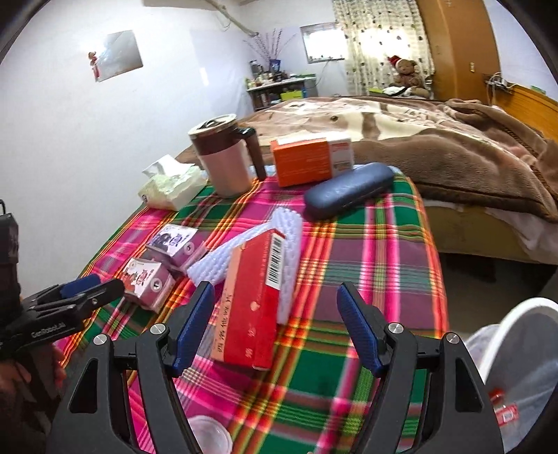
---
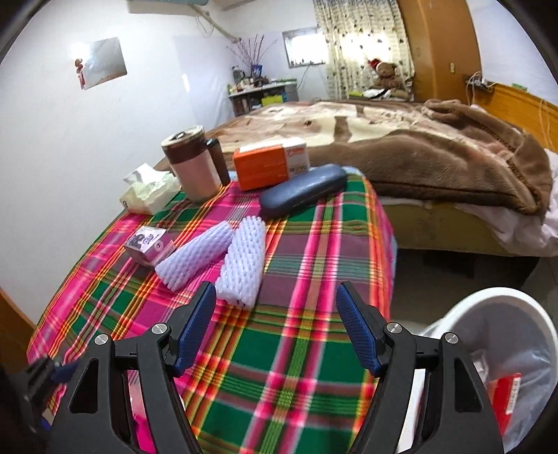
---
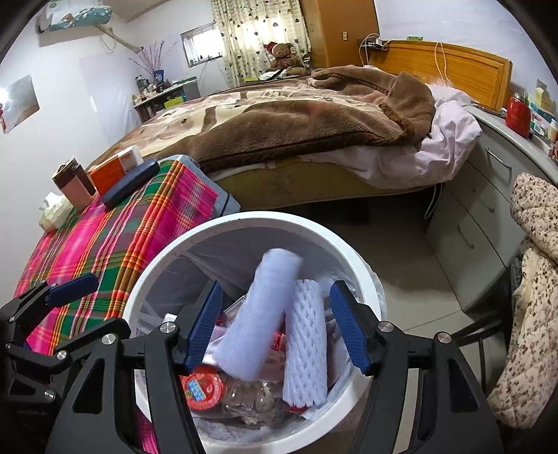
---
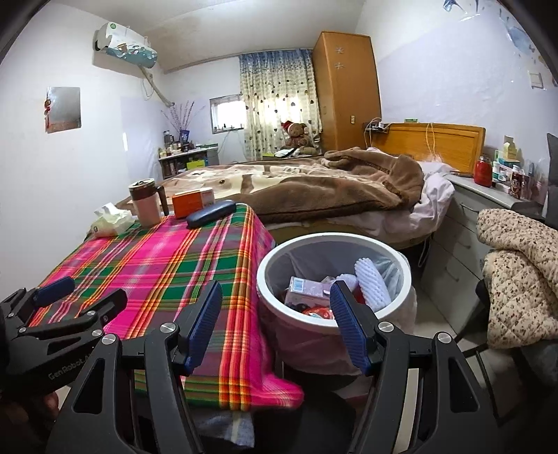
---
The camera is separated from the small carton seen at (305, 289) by 301 millimetres.
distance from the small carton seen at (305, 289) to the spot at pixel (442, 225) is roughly 777 millimetres
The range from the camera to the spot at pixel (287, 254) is 398 millimetres.
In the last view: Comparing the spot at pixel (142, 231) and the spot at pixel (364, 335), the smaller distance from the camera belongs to the spot at pixel (364, 335).
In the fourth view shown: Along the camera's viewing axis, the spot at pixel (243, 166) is 1837 millimetres out.
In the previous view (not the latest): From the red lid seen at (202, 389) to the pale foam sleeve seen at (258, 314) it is 91 millimetres.
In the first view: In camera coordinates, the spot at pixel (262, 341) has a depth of 127 millimetres.
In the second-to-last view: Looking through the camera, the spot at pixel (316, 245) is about 209 millimetres away.
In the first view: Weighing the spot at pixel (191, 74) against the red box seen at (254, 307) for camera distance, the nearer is the red box seen at (254, 307).
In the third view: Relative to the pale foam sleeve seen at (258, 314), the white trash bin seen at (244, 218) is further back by 80 millimetres.
